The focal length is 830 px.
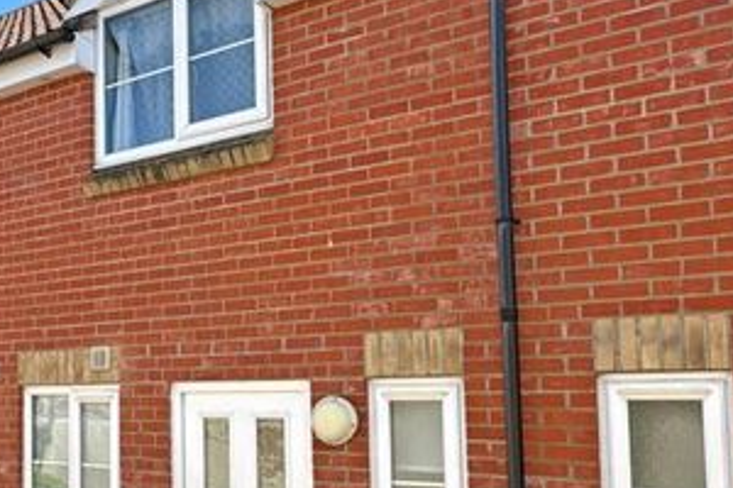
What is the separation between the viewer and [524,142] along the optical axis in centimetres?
453

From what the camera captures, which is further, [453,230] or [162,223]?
[162,223]

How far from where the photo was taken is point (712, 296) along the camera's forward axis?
4.02m

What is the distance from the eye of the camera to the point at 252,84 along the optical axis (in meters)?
5.50

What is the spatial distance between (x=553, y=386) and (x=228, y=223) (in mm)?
2278

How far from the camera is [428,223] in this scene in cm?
468

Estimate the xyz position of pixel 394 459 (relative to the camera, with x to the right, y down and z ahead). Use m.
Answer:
(0.15, 1.22, 4.63)

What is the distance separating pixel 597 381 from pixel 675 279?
59 centimetres

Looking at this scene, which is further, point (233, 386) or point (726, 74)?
point (233, 386)

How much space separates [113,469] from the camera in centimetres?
548

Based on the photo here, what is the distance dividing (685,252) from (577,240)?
0.48m

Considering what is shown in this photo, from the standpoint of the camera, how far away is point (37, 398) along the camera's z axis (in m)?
6.05

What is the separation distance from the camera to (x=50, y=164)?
625 centimetres

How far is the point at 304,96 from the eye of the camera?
206 inches

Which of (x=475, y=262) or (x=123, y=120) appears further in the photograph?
(x=123, y=120)

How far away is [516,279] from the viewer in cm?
440

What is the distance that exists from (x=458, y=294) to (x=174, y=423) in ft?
6.91

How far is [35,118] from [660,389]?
16.2 feet

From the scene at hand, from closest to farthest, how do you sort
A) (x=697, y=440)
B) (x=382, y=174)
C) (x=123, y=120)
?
(x=697, y=440), (x=382, y=174), (x=123, y=120)

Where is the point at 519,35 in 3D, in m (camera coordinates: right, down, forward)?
(0.77, -1.08, 4.66)

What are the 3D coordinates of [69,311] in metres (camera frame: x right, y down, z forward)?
(-2.20, 0.49, 5.89)

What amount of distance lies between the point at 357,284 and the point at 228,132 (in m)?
1.46

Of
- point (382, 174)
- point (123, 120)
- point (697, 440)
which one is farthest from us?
point (123, 120)
